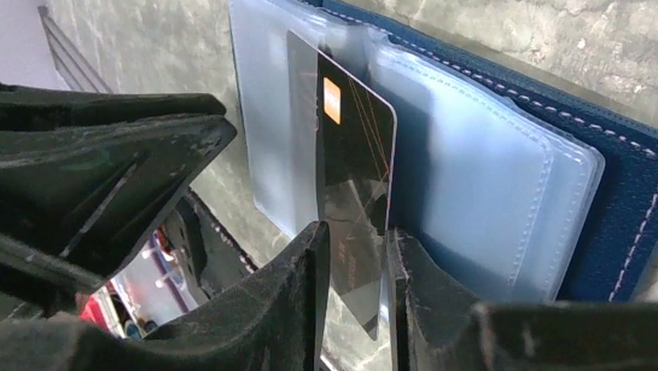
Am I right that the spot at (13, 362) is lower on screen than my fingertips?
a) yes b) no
a

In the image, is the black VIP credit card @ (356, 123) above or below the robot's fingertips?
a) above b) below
a

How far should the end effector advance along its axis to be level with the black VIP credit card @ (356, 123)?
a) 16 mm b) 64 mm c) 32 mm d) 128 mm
a

